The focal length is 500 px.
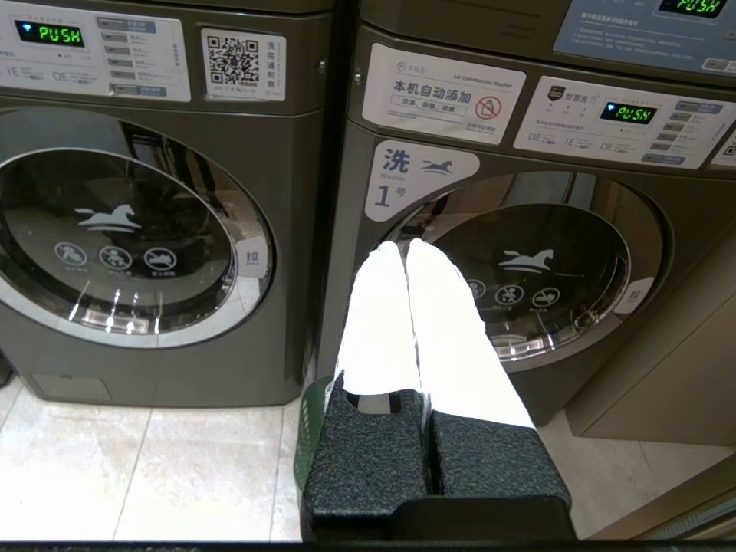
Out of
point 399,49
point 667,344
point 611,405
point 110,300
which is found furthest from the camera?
point 611,405

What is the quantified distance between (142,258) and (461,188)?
1.828ft

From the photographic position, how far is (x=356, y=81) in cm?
65.2

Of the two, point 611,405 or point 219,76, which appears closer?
point 219,76

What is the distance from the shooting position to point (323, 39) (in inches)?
24.80

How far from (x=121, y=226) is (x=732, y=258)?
3.538 ft

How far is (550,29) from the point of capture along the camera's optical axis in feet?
1.879

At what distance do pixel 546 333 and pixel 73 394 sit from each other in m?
1.094

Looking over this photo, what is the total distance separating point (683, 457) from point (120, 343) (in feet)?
5.046

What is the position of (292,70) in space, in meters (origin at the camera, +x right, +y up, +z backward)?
(-0.095, 0.259, -0.637)

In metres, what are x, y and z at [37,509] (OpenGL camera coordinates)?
(-0.722, -0.510, -1.085)

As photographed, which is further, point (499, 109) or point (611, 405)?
point (611, 405)

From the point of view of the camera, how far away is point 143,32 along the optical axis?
0.576m

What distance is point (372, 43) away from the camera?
1.997ft

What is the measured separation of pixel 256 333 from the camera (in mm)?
1060

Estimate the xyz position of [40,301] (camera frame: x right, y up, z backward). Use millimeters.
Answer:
(-605, -47, -921)

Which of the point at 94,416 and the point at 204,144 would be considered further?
the point at 94,416

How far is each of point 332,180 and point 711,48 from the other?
533mm

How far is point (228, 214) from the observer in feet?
2.663

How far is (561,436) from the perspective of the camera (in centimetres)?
142.2

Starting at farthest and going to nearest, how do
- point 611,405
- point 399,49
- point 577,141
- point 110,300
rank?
1. point 611,405
2. point 110,300
3. point 577,141
4. point 399,49

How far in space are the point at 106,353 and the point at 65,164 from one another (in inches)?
18.89

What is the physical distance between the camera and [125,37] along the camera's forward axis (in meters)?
0.578
